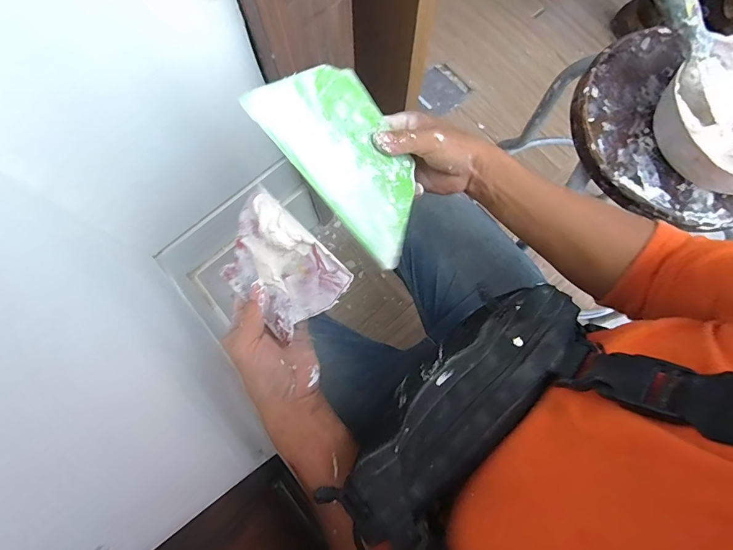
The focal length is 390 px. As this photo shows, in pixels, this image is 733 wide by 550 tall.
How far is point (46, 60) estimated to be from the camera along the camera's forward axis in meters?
0.440

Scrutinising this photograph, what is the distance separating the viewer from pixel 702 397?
0.204m

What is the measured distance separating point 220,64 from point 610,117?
51.9 cm

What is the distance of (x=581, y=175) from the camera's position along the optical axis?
477 mm

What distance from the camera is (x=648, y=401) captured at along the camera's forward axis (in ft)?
0.720

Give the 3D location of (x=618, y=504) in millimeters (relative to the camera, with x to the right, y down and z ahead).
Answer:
(130, 119, 204)

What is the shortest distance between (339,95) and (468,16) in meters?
0.957

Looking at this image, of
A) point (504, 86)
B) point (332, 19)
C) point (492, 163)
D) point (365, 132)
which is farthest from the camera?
point (504, 86)

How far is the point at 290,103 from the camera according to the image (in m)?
0.307

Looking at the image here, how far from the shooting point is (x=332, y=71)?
350mm

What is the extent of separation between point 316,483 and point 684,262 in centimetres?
37.3

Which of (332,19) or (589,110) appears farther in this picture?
(332,19)

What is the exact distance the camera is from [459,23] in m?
1.069

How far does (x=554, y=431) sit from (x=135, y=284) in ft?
1.466

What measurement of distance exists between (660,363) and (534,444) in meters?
0.091

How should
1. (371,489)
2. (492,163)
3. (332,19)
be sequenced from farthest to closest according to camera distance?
(332,19) > (492,163) > (371,489)

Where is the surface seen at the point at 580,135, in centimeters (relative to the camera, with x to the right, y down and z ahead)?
(25.2, -16.4, 46.4)

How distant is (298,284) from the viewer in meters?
0.361

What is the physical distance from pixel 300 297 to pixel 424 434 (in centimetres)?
15.9

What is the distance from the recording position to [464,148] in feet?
1.270

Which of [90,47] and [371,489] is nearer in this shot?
[371,489]

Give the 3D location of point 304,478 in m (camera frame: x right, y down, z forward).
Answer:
(-0.057, 0.186, 0.362)

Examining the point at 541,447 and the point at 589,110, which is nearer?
the point at 541,447
